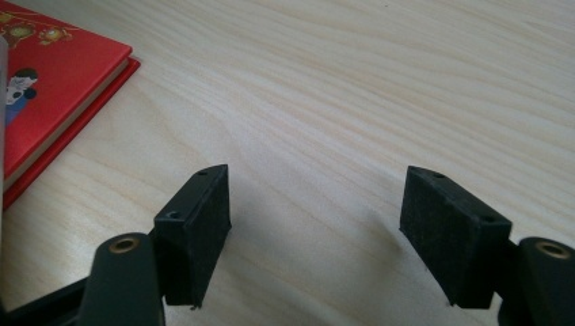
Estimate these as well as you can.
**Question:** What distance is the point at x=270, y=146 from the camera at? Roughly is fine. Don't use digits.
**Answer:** Twelve centimetres.

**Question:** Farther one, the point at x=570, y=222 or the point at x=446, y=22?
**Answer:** The point at x=446, y=22.

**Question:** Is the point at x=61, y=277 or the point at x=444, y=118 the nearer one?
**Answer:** The point at x=61, y=277.

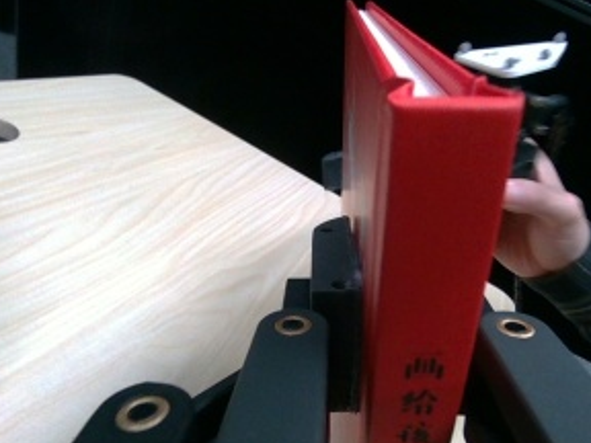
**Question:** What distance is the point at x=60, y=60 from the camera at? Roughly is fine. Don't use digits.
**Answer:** One hundred forty-six centimetres.

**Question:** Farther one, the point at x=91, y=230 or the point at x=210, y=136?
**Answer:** The point at x=210, y=136.

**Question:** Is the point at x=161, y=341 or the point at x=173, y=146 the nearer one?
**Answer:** The point at x=161, y=341.

